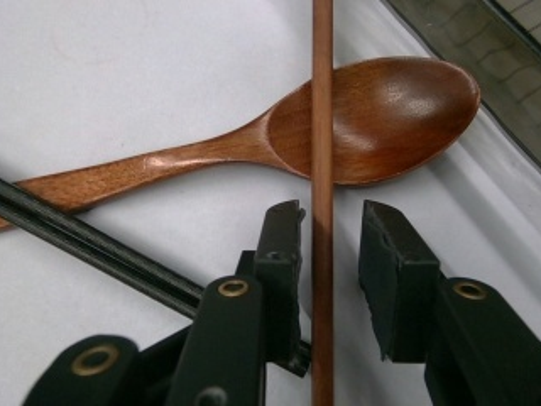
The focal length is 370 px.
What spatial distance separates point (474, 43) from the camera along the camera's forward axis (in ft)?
0.36

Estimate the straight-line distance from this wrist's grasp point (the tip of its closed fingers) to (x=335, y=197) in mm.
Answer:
14

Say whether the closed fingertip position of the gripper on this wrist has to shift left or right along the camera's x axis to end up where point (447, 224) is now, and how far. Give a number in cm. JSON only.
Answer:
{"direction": "right", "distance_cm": 4.1}

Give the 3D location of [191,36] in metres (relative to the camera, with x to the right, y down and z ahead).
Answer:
(-0.030, -0.065, 0.145)

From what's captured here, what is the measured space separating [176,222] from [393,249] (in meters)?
0.07

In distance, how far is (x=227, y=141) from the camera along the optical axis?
118mm

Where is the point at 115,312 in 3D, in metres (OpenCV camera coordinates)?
(-0.047, 0.033, 0.114)

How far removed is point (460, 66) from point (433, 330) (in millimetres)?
85

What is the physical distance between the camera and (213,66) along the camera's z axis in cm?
14.0

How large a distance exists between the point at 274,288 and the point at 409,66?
0.09 m

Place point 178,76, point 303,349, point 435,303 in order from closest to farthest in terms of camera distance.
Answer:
1. point 435,303
2. point 303,349
3. point 178,76

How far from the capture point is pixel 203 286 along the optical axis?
11.3 cm

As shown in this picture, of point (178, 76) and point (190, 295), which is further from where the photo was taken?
point (178, 76)

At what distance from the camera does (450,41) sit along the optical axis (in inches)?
4.72

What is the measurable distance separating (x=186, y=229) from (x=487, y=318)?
9.0cm

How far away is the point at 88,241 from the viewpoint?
0.12 meters

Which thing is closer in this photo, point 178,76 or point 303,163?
point 303,163

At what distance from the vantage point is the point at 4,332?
116 millimetres

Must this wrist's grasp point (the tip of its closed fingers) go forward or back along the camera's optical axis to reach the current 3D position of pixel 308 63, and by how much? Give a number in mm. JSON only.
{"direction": "forward", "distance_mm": 25}

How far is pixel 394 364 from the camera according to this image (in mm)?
104

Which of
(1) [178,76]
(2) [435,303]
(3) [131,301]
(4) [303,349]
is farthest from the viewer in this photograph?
(1) [178,76]

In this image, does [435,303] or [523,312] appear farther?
[523,312]

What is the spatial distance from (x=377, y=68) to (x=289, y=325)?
0.288 ft

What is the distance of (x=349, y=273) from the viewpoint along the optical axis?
110mm

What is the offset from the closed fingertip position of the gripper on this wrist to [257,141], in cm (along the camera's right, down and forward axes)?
(-2.0, -2.6, 0.6)

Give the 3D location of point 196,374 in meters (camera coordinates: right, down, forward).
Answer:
(-0.010, 0.022, 0.049)
